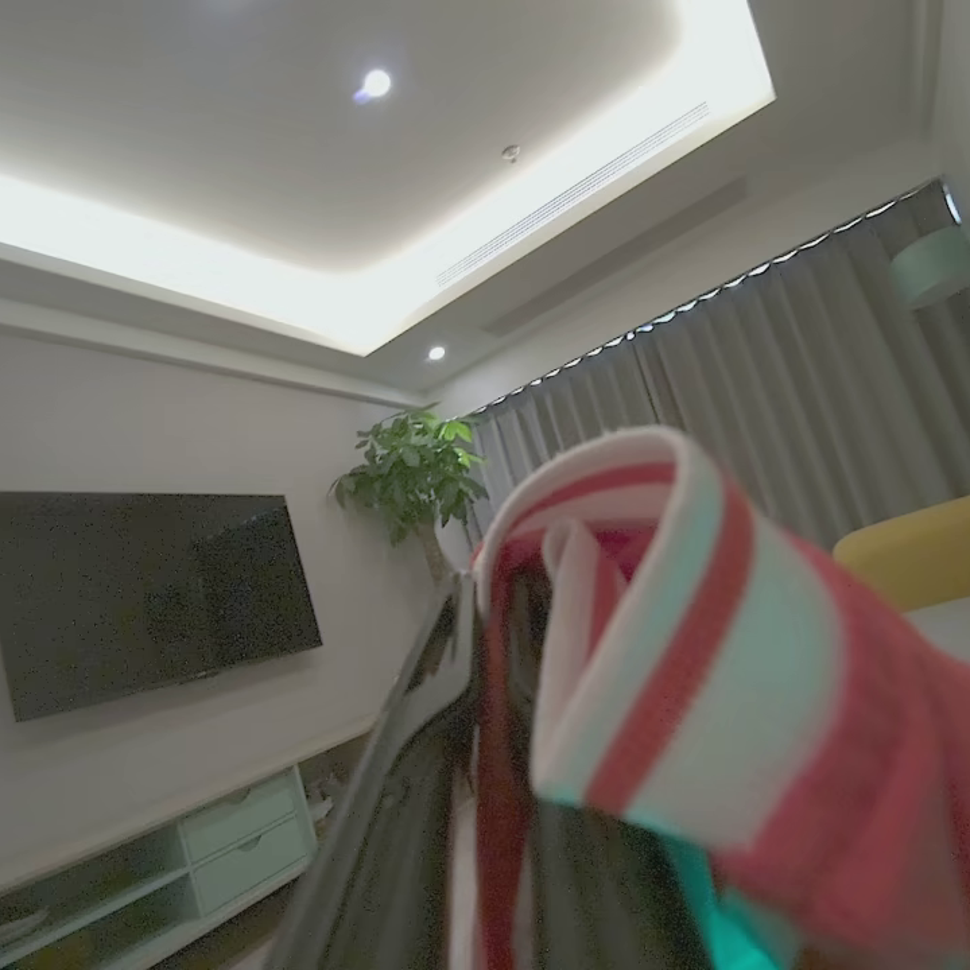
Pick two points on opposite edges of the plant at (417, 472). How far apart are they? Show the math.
Physical span ≈ 65.3 cm
Edges: (357, 503), (466, 448)
Span in pixels = √((466 − 357)² + (503 − 448)²) = 122 px
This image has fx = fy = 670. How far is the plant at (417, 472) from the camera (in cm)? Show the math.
Depth = focal length × physical span / span in pixels = 670 × 65.3 / 122 = 358.6 cm
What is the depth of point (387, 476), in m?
3.491
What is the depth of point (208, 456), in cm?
286.0
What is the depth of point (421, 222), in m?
2.919
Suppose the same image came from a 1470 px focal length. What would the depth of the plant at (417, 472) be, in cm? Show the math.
Depth = focal length × physical span / span in pixels = 1470 × 65.3 / 122 = 786.8 cm
